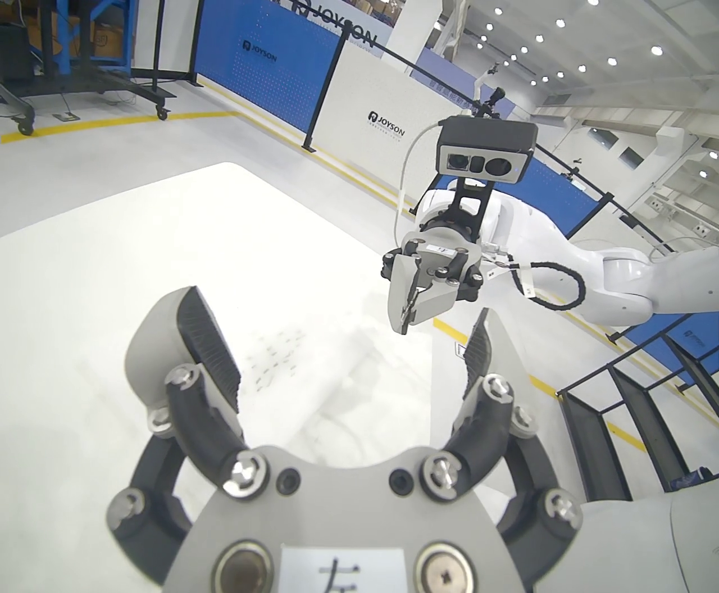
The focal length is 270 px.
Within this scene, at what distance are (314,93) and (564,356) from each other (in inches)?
137.30

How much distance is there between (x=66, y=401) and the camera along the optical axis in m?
0.214

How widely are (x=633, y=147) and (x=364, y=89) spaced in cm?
514.7

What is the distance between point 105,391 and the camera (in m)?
0.235

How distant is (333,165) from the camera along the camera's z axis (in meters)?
3.000

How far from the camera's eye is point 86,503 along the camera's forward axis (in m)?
0.182

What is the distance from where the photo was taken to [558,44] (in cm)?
461.1

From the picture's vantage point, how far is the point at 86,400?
0.732 ft

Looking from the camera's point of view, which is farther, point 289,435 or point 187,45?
point 187,45

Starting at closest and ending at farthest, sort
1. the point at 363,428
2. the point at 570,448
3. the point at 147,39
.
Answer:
1. the point at 363,428
2. the point at 570,448
3. the point at 147,39

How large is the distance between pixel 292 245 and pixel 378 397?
1.036ft

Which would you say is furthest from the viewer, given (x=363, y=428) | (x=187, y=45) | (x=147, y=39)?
(x=187, y=45)

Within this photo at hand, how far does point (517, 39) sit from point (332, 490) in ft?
26.810

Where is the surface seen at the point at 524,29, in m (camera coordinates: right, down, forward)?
(3.457, -5.272, 4.769)

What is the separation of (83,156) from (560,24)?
23.497 feet

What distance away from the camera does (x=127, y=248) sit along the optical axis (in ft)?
1.126

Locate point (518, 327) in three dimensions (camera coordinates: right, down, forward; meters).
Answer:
(1.480, 0.274, 2.311)

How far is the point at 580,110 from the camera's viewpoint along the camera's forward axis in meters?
5.104

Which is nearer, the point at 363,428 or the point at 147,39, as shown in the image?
the point at 363,428

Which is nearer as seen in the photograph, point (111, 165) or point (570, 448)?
point (111, 165)

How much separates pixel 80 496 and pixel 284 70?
11.155 ft

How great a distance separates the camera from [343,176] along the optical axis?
2.944m

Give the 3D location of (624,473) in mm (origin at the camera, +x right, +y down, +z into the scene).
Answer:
(1851, 1191, 1615)
